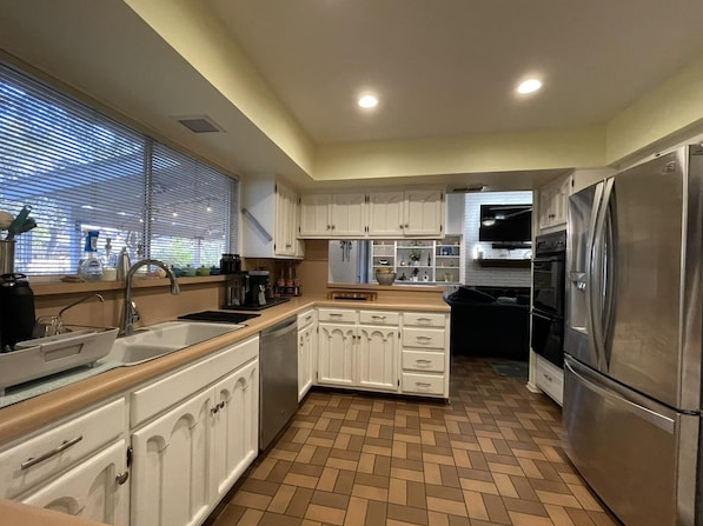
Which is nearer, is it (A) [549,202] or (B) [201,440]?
(B) [201,440]

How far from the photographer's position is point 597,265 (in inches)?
67.4

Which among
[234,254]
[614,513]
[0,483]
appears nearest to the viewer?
[0,483]

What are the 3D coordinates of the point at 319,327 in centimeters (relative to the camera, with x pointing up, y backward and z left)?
(-63, -311, 31)

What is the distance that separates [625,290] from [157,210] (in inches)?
103

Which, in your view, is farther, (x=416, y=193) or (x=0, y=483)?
(x=416, y=193)

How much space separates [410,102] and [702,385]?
2.18 meters

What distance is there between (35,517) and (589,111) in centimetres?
337

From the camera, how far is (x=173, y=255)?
220cm

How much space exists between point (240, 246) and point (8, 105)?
5.98 feet

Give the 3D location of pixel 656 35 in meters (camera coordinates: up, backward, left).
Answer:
(1.14, -1.71, -1.53)

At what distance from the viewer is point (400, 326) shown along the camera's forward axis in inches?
117

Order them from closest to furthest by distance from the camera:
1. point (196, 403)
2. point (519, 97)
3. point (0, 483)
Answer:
1. point (0, 483)
2. point (196, 403)
3. point (519, 97)

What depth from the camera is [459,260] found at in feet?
21.2

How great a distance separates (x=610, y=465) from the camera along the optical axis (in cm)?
164

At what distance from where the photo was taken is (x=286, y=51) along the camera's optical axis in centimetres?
180

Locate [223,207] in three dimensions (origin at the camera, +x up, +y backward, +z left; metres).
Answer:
(0.48, -2.81, 1.12)

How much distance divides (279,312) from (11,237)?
1.51 m

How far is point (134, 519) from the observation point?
1.04 metres

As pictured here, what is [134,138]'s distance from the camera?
6.13ft

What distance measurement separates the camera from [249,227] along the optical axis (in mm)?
2979

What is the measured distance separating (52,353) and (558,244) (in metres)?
3.22
